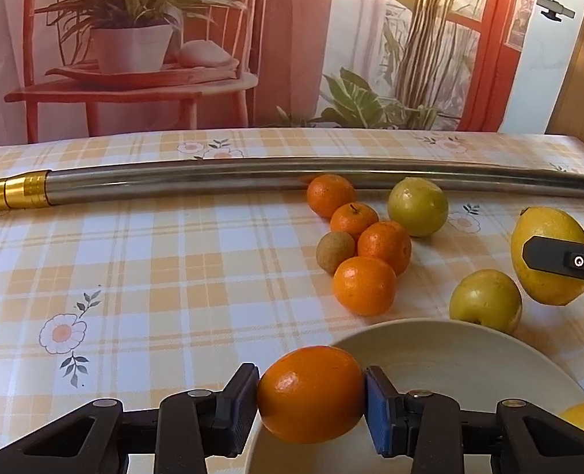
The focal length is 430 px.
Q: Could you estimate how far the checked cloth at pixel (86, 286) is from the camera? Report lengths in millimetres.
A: 256 mm
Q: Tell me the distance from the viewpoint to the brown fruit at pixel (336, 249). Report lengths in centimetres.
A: 27.5 cm
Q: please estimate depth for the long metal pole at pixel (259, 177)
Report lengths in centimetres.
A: 34.1 cm
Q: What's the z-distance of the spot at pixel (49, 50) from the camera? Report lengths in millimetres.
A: 612 mm
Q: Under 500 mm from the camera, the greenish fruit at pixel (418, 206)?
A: yep
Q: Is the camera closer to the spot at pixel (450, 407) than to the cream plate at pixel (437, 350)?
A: yep
